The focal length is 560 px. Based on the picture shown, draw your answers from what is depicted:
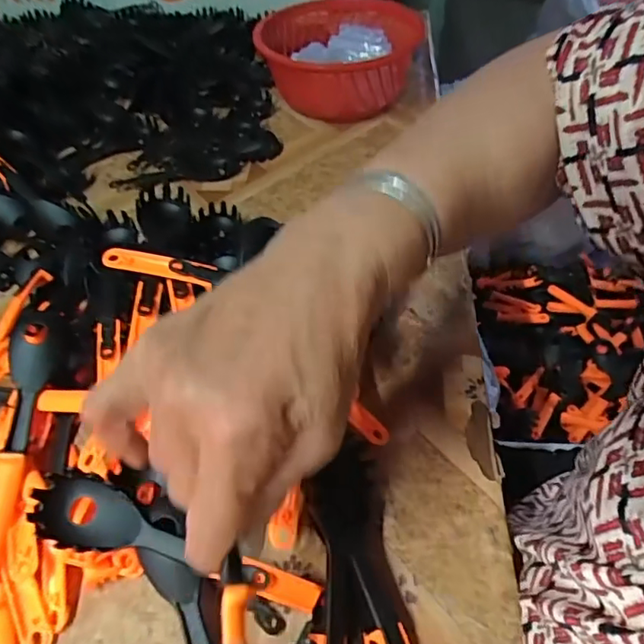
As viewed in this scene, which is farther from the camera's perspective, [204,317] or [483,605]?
[483,605]

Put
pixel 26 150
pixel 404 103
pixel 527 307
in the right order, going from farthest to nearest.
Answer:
pixel 527 307 > pixel 404 103 > pixel 26 150

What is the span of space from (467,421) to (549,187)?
0.507 ft

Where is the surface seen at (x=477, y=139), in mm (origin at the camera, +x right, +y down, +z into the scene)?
(85, -100, 306)

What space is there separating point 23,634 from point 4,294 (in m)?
0.281

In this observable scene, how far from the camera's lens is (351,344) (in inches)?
8.58

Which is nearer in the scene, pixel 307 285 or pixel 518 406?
pixel 307 285

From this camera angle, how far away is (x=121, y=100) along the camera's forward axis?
0.675 m

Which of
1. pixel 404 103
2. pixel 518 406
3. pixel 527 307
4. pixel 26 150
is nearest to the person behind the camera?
pixel 26 150

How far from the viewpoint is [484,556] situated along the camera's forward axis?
31.1cm

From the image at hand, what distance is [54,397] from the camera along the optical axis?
34.8cm

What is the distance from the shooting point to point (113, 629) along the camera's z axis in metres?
0.294

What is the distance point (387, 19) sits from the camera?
2.432 ft

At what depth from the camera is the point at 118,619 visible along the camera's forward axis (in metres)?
0.297

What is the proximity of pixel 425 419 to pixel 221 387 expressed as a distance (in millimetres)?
212

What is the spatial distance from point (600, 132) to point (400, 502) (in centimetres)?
22.8

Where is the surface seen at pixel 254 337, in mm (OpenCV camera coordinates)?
(-25, 6, 204)

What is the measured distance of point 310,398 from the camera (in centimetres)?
20.1

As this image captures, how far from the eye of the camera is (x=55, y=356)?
0.357 metres

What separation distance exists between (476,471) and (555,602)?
0.095m

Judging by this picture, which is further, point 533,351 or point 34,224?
point 533,351

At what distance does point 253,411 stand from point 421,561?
0.181 m

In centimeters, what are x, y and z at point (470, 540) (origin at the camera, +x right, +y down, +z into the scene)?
(8.4, 12.4, 31.7)
